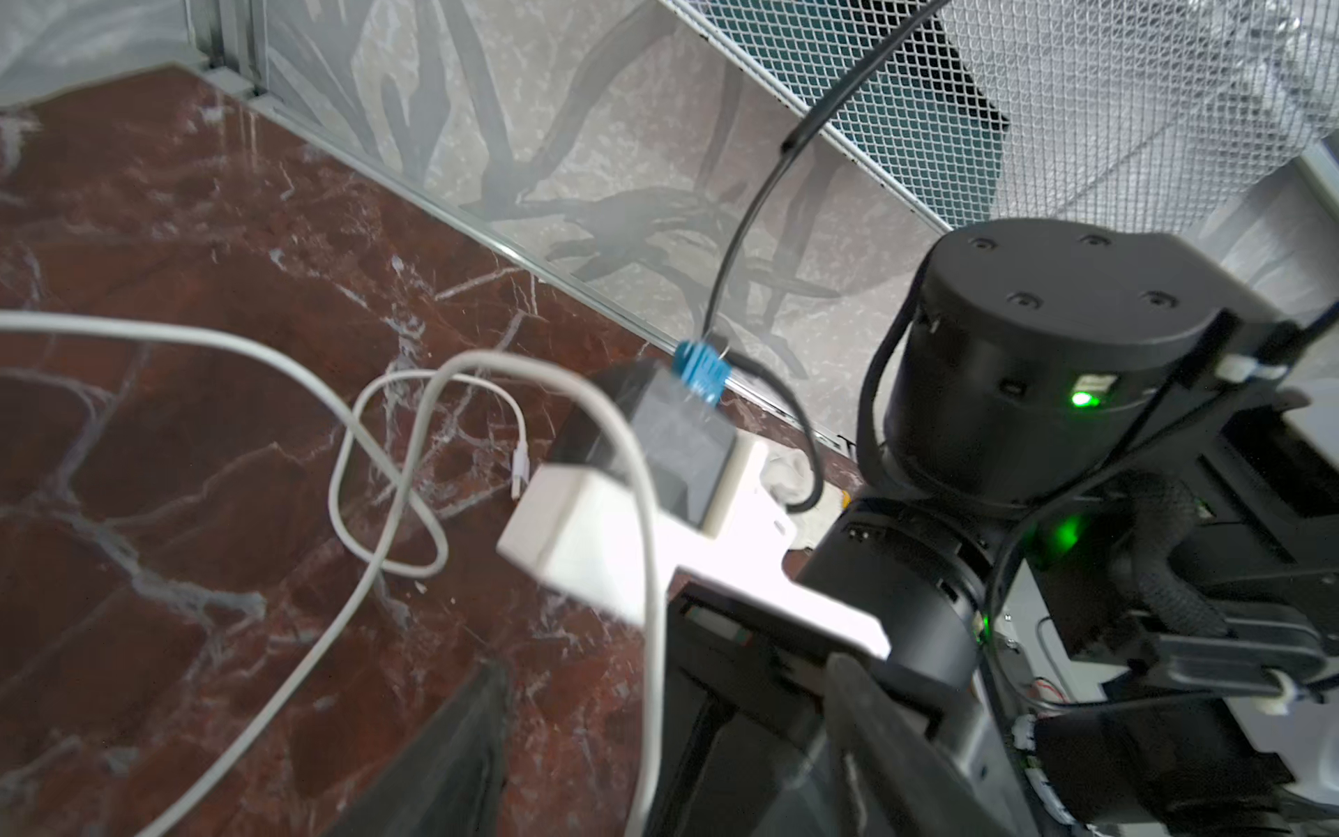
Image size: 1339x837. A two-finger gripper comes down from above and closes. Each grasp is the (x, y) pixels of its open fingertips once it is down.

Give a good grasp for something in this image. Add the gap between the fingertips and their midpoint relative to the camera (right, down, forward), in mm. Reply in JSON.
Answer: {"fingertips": [[421, 381], [507, 405]], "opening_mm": 32, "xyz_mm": [-77, -8, 181]}

